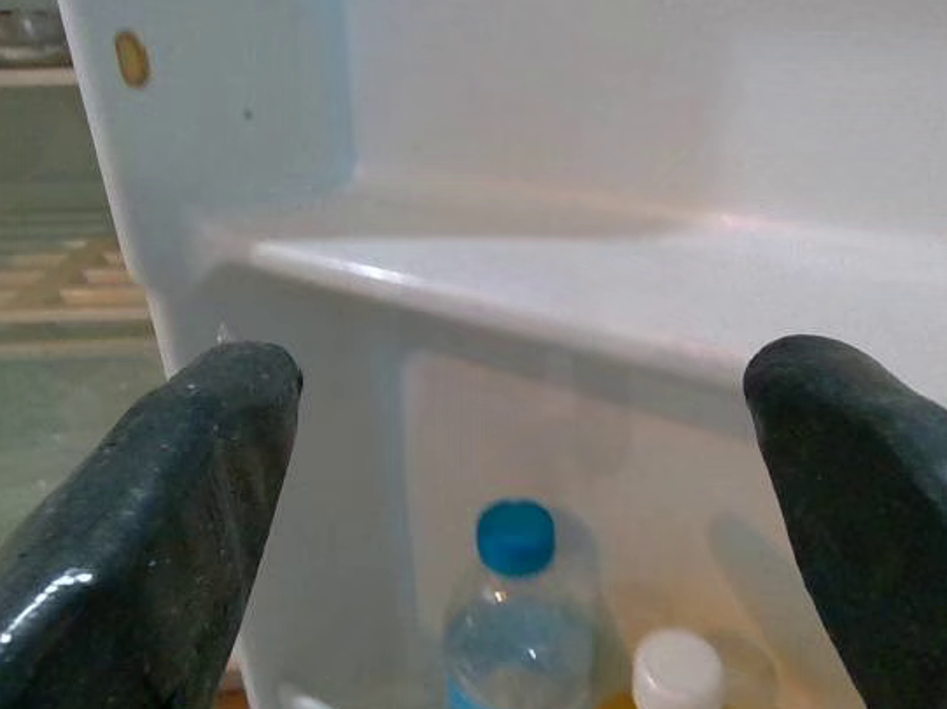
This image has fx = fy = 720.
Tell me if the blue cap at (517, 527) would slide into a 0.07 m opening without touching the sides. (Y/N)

Y.

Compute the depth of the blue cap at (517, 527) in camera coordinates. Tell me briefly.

The depth of the blue cap at (517, 527) is 26.2 cm.

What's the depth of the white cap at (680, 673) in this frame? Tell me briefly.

The white cap at (680, 673) sits 22.0 cm from the camera.

